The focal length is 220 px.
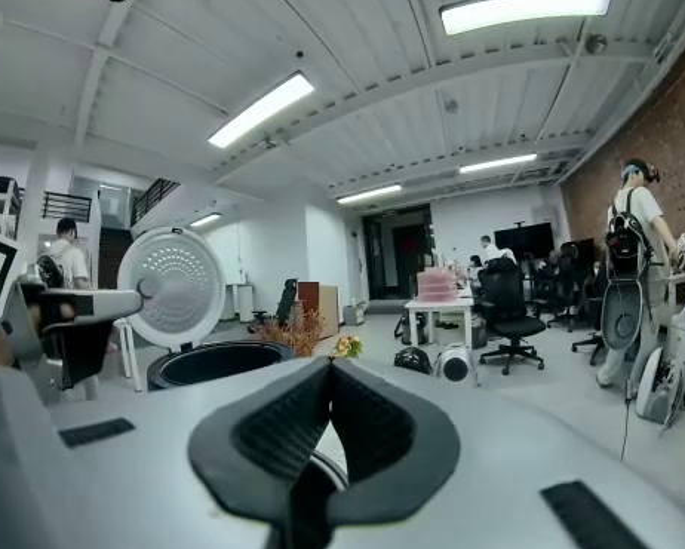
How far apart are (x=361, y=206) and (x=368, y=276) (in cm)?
168.0

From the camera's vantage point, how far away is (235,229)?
467.9 cm

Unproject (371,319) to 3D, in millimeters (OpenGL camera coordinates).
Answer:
(638, -1005, -4926)

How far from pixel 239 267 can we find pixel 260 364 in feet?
15.166

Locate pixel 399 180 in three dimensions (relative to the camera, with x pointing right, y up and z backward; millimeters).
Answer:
(1029, 1659, -3699)

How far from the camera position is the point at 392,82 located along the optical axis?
166.6 cm

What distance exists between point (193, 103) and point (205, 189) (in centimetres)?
181.2

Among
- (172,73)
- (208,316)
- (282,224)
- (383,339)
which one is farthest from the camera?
(282,224)

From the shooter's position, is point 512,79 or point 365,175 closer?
point 512,79

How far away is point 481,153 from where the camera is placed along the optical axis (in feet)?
9.791

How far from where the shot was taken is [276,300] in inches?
161.86

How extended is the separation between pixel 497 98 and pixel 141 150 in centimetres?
456.8

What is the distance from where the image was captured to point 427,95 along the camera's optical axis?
6.166 feet

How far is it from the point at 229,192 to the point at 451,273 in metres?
3.744

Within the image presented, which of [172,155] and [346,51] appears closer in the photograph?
[346,51]

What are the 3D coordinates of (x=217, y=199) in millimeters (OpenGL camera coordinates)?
(-2754, 1602, -4317)

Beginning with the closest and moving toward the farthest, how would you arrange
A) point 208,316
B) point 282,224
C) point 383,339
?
1. point 208,316
2. point 383,339
3. point 282,224

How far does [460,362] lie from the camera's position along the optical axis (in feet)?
5.269

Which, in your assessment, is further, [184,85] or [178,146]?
[178,146]

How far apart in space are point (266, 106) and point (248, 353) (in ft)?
6.003

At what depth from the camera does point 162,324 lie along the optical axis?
0.392 metres

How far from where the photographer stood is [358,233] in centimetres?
532.2

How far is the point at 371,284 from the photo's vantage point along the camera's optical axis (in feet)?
17.625
